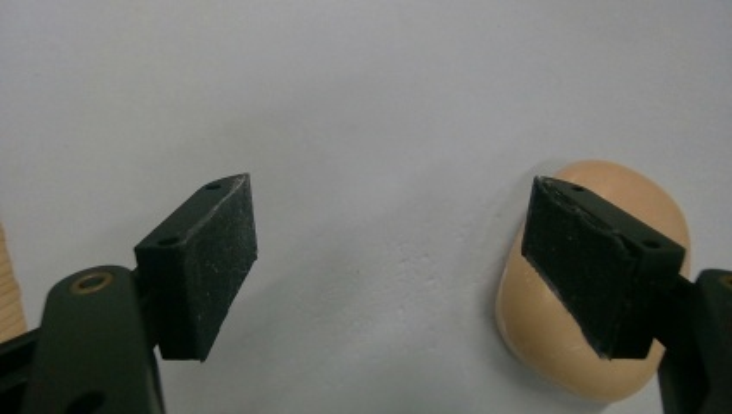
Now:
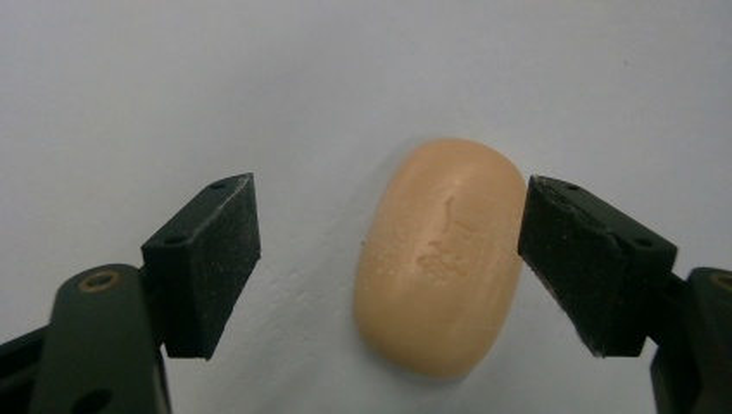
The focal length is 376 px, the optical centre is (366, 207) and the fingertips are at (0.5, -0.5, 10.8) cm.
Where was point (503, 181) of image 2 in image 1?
[647, 199]
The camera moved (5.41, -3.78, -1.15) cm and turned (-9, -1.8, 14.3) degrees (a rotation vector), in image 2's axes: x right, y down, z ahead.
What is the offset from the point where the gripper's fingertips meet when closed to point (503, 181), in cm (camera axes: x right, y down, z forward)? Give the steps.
In image 1: (647, 199)
Lens distortion: small
With the camera's turn undone = (647, 199) rotated by (9, 1.8, -14.3) degrees = (656, 64)
Shift in x = 656 - 503 = 153 px
Pixels from centre = 656 - 366 = 290 px
Depth = (focal length * move right - pixels from centre * move ahead) / shift = (376 * 5.41 - 290 * (-1.15)) / 153 = (2034.16 - (-333.5)) / 153 = 2367.66 / 153 = 15.5 cm
Right of the camera = (x - centre x) * depth / focal length = (503 - 366) * 15.5 / 376 = 5.6 cm
Down from the camera = (y - centre y) * depth / focal length = (181 - 207) * 15.5 / 376 = -1.1 cm
Offset = (right, down, depth) - fingertips = (5.6, -1.1, 15.5) - (0.5, -0.5, 10.8) = (5.1, -0.6, 4.7) cm
Between the fingers? no
